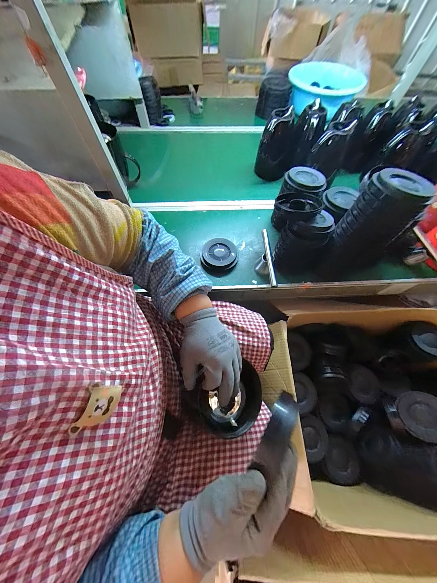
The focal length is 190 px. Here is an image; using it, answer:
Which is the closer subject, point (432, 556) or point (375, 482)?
point (432, 556)

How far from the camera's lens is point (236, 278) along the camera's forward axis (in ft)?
2.00

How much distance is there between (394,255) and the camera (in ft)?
2.18

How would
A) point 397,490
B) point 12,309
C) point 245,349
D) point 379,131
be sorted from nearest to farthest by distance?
point 12,309
point 245,349
point 397,490
point 379,131

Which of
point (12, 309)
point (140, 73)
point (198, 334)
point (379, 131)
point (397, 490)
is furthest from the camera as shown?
point (140, 73)

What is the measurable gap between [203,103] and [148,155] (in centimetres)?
37.4

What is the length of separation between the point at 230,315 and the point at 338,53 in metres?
2.38

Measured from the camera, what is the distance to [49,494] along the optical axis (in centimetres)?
15.2

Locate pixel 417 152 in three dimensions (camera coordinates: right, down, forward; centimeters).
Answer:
(72.7, -50.9, 71.2)

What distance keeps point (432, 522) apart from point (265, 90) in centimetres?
158.3

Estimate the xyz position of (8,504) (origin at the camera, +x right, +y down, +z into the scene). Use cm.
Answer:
(-14.9, 15.0, 13.8)

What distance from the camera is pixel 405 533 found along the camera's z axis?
38.7 centimetres

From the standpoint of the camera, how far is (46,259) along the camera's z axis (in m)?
0.18

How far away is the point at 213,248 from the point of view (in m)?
0.63

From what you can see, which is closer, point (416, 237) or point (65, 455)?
point (65, 455)

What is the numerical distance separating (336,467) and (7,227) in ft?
2.98

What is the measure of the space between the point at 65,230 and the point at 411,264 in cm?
90.2

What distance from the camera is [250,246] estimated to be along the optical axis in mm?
670

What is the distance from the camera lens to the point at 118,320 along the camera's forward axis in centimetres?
24.1

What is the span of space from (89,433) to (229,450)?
0.812ft

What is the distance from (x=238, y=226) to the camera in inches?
27.93

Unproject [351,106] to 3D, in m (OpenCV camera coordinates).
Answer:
(0.485, -0.674, 0.710)

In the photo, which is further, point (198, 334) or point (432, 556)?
point (432, 556)
